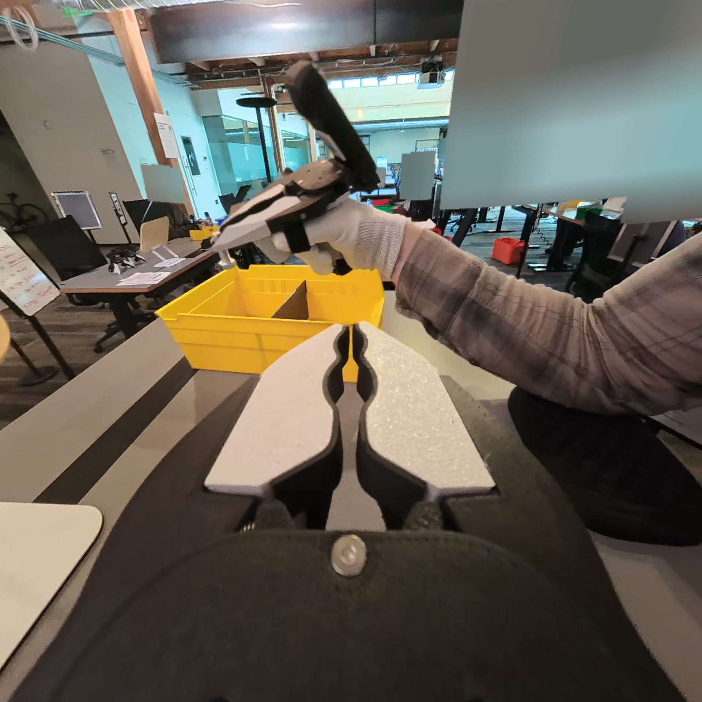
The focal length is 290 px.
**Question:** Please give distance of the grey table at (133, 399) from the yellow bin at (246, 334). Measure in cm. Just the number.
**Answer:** 18.5

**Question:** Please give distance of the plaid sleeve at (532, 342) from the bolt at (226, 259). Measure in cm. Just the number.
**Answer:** 35.4

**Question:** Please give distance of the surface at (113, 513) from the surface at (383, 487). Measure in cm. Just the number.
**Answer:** 32.6

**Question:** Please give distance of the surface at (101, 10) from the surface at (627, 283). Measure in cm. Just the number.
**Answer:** 485.6

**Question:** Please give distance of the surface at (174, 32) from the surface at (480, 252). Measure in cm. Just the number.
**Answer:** 460.2

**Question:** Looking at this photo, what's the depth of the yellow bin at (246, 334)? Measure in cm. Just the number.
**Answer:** 38.7

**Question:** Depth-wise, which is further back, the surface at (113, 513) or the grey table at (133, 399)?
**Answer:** grey table at (133, 399)

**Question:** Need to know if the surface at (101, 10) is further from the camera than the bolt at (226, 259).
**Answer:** Yes.

